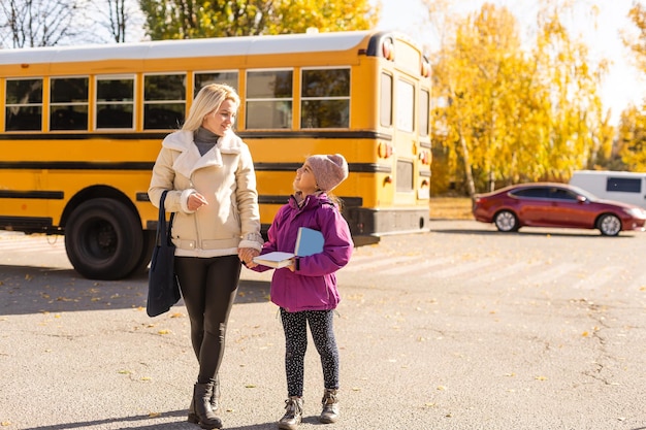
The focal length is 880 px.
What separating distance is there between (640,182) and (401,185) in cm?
1984

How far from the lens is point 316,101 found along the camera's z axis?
10.0m

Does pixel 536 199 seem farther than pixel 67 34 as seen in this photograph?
No

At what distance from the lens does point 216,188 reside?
181 inches

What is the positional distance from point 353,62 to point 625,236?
15.3 metres

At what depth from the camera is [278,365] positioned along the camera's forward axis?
6164mm

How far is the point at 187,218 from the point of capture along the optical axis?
4582 millimetres

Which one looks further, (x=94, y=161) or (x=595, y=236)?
(x=595, y=236)

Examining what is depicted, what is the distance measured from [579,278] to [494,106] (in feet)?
71.5

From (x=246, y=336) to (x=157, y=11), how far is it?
832 inches

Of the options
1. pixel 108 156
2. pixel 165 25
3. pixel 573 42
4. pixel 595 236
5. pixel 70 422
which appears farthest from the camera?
pixel 573 42

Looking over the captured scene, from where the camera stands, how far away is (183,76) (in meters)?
10.4

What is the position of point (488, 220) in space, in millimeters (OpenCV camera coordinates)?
(4505, 140, 23938)

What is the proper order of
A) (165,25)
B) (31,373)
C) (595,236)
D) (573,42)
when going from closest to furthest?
1. (31,373)
2. (595,236)
3. (165,25)
4. (573,42)

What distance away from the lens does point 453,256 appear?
15.9 m

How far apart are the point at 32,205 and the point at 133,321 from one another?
3.87 meters

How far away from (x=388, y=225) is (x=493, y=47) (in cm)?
2565

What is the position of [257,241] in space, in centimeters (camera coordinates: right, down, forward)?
(-34, 14, 462)

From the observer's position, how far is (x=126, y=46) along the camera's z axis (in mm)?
10797

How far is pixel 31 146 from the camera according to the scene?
11242 mm

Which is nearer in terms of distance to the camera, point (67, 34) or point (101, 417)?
point (101, 417)

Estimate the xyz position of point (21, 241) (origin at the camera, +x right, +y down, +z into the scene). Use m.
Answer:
(-6.17, 0.55, 17.98)

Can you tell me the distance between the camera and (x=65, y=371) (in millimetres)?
5805
